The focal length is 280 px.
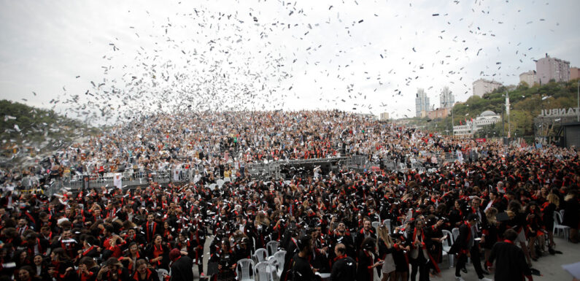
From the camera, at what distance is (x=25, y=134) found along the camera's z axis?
61.4ft

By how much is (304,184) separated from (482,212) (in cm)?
849

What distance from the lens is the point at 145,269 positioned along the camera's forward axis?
422cm

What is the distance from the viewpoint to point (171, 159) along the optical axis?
18656mm

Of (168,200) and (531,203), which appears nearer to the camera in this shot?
(531,203)

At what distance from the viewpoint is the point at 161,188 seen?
46.6ft

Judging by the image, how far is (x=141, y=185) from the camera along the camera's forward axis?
1534cm

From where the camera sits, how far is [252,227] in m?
6.35

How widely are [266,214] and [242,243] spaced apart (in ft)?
6.60

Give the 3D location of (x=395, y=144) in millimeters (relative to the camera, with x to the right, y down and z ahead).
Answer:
(9109, 316, 24172)

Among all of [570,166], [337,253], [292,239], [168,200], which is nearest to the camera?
[337,253]

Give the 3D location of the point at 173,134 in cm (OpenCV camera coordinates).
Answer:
(-1067, -53, 2548)

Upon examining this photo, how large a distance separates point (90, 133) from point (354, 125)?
24.6m

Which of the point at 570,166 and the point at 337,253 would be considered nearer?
the point at 337,253

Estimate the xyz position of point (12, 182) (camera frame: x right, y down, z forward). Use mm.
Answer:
(-11731, 1760, 11797)

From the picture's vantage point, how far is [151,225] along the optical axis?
6348 millimetres

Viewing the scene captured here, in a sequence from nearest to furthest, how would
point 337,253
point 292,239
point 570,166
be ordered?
point 337,253 → point 292,239 → point 570,166

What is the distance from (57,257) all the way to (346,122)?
87.4 feet

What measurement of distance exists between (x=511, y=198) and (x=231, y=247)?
7013 mm

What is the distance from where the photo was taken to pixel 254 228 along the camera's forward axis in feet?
21.0

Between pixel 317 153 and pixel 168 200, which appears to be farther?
pixel 317 153

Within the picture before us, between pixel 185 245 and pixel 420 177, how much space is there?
1139cm

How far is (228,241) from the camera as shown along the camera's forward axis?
4.95 m
